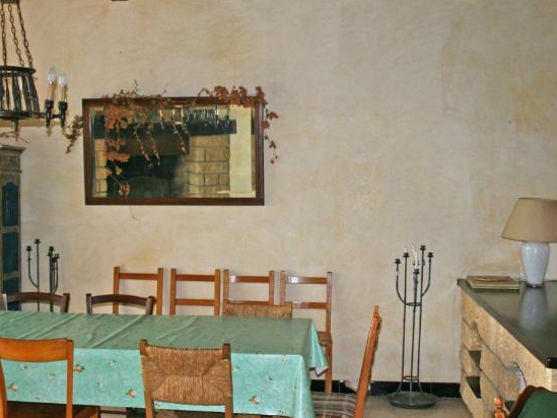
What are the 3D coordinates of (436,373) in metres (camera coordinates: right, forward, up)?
(1.08, 4.93, -1.12)

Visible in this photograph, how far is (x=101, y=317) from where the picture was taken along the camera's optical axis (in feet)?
12.9

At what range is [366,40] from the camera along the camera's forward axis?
16.1 feet

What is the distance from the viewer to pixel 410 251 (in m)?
4.93

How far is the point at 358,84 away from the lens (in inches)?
194

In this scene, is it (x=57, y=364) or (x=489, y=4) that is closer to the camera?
(x=57, y=364)

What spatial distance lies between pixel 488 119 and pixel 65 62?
9.62ft

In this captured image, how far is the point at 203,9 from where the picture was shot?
5.05m

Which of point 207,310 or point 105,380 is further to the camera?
point 207,310

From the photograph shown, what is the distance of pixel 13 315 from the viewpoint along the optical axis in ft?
13.2

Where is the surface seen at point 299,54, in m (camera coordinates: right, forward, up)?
(0.15, 4.97, 1.04)

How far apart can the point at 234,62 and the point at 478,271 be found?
2173mm

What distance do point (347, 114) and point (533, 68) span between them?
1258 millimetres

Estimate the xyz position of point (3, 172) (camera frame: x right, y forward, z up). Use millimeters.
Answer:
(-1848, 4995, 241)

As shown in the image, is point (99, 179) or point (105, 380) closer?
point (105, 380)

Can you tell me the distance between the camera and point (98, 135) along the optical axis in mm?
5170

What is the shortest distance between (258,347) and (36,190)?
275cm

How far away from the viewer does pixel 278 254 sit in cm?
504

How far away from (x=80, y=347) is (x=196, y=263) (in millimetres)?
1947

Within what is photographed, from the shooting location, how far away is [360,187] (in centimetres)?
495

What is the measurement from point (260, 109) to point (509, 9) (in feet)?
5.82
